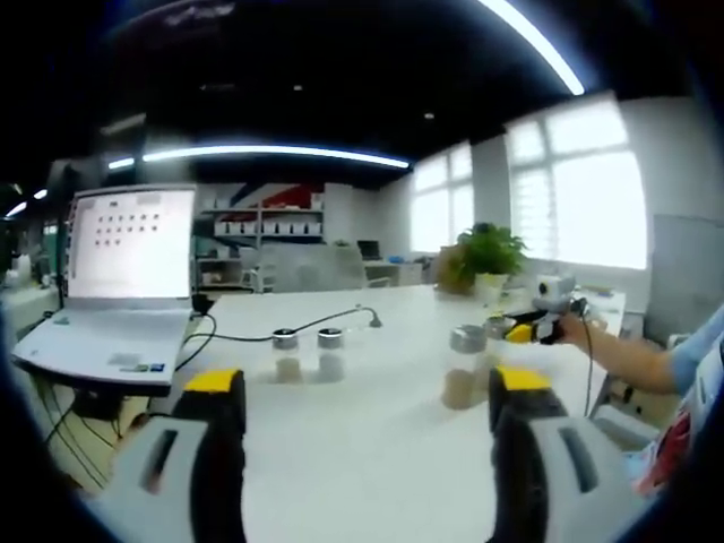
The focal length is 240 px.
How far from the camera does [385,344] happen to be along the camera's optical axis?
0.569 meters

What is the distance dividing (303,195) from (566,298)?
5.408 m

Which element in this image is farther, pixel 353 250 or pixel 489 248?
pixel 353 250

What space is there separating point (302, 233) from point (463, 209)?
132.64 inches

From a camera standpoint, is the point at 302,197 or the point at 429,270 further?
the point at 302,197

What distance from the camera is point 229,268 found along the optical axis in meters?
4.539

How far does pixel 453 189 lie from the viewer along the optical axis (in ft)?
11.265

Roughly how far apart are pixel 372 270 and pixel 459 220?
1.536m

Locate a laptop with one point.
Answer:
(119,283)

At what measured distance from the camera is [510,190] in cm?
243.6

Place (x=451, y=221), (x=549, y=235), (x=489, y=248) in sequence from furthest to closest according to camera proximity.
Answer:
1. (x=451, y=221)
2. (x=549, y=235)
3. (x=489, y=248)

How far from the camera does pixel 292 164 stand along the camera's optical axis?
485.8 centimetres

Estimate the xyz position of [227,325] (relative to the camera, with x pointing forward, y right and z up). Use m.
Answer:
(0.619, -0.429, -0.175)

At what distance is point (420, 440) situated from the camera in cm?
23.7

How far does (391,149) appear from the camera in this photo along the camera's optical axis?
13.335 ft

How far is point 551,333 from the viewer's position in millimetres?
308

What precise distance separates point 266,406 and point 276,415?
3.0 centimetres

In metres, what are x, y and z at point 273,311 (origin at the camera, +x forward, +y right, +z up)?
(0.811, -0.349, -0.160)
